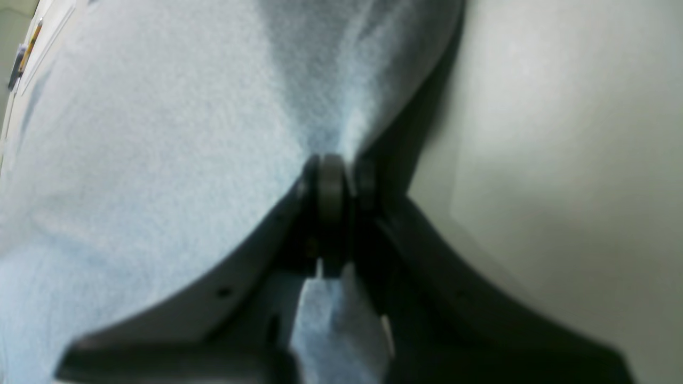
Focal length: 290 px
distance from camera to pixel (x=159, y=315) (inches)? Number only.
2.1
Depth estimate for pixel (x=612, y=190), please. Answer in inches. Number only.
3.2
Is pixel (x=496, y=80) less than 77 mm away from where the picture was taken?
No
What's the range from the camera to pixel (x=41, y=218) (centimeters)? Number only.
29.9
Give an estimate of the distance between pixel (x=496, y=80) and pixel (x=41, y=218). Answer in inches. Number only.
16.6
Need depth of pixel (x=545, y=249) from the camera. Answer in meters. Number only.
0.088
